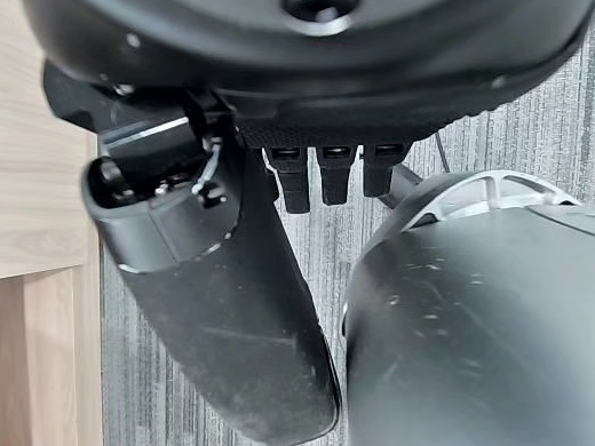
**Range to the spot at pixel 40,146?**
The range from the camera to the spot at pixel 40,146 is 51.3 cm.

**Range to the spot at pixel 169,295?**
The range from the camera to the spot at pixel 169,295 is 6.8 cm.

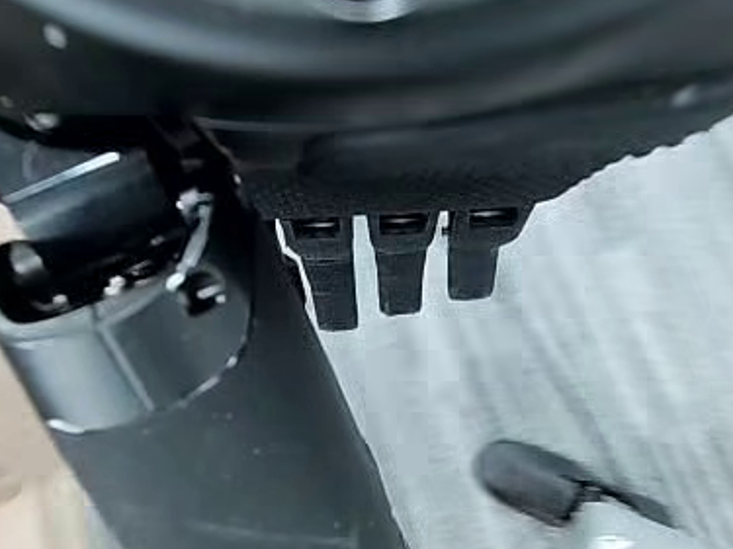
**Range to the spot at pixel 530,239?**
The range from the camera to the spot at pixel 530,239 is 61.9 cm.

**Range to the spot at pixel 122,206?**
The range from the camera to the spot at pixel 122,206 is 6.0 cm.

